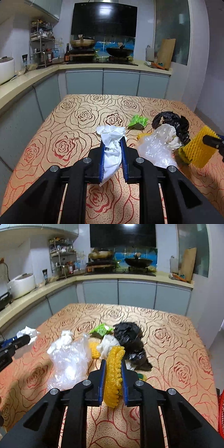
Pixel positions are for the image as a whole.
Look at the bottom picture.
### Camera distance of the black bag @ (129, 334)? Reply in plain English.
22.0 cm or so.

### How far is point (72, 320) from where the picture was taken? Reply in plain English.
About 40.7 cm.

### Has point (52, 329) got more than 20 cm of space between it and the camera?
Yes

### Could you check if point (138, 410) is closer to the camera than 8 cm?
No

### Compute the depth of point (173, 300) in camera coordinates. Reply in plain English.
Roughly 87.6 cm.

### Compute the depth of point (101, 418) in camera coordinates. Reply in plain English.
Somewhere near 14.2 cm.

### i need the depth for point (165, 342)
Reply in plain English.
28.4 cm from the camera.

